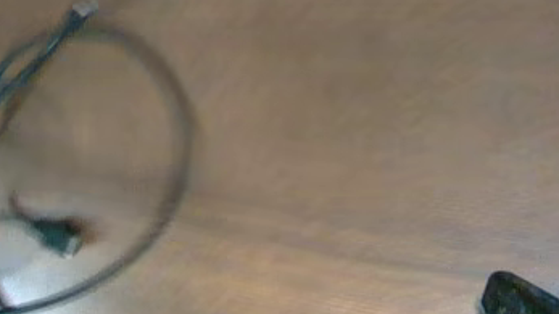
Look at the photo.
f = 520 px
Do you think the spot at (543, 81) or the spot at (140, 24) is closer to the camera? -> Closer: the spot at (543, 81)
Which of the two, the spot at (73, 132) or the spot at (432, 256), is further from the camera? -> The spot at (73, 132) sits farther back.
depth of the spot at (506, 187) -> Maybe 34.6cm.
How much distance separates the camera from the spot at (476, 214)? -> About 34.8cm from the camera.
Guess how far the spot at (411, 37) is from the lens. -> It's about 36.1cm away.
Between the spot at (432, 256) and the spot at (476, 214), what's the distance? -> I'd say 3.8cm.
